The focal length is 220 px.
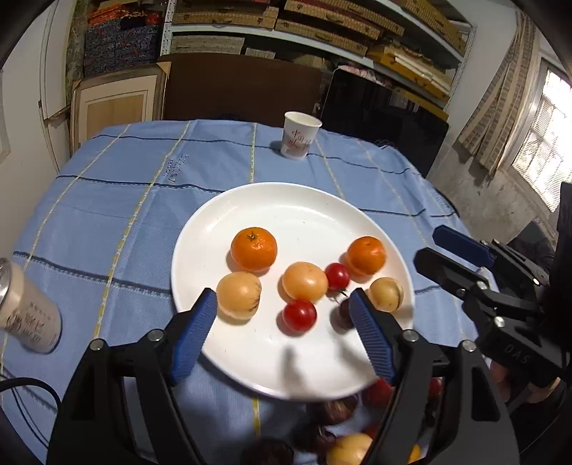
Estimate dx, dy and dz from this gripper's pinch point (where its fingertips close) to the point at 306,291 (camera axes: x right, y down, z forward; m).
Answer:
(0.022, 0.016, 0.065)

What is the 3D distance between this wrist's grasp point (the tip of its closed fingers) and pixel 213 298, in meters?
0.041

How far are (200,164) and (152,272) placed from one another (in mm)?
215

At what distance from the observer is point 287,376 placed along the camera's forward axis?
0.506ft

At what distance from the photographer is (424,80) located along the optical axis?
3.056 ft

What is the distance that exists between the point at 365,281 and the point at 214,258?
175mm

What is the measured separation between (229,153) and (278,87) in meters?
0.884

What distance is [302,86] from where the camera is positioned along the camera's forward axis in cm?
100.0

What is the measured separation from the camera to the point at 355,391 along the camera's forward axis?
0.439 ft

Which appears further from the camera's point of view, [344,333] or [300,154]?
[300,154]

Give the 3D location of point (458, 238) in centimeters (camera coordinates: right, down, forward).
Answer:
(14.1, 0.2, 13.4)

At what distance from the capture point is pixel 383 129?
1.146m

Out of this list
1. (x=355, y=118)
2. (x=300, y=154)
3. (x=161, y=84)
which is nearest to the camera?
(x=300, y=154)

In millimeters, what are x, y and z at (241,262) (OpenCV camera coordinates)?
(-39, 25, 202)

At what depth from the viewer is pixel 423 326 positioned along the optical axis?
22.9 cm

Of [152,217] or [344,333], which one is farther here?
[152,217]

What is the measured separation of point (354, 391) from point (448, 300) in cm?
24.6

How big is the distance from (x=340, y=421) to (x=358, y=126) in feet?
4.393

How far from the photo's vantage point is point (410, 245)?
331mm

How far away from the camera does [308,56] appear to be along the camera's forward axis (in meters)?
0.933

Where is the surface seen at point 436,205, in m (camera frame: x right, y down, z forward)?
(0.390, -0.078, 0.455)

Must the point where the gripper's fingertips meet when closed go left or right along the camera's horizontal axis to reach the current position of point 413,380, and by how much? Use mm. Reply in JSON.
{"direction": "right", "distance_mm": 42}

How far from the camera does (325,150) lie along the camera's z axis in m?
0.480

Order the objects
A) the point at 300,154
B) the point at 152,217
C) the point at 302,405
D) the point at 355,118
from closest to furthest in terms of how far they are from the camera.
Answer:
the point at 302,405
the point at 152,217
the point at 300,154
the point at 355,118

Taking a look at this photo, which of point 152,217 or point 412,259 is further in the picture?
point 412,259

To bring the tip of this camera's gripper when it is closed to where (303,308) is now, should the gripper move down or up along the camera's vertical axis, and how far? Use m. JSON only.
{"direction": "down", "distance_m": 0.026}

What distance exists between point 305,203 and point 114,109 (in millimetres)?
1218
